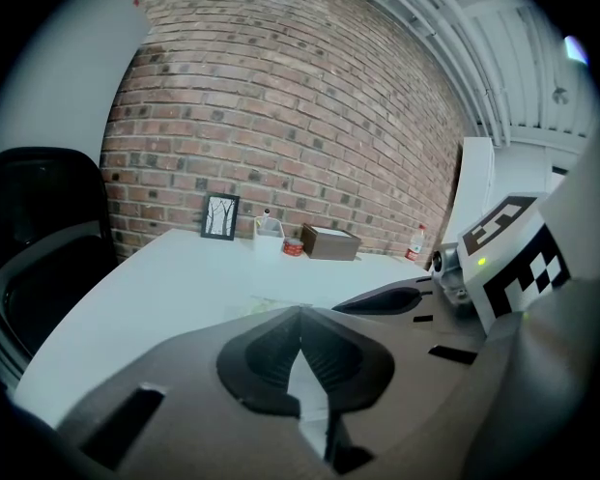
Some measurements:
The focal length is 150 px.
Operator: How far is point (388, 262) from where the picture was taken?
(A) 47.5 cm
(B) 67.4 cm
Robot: (B) 67.4 cm
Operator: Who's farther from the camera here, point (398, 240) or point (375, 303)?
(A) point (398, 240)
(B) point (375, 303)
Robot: (A) point (398, 240)
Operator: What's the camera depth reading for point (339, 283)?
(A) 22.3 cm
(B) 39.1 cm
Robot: (B) 39.1 cm
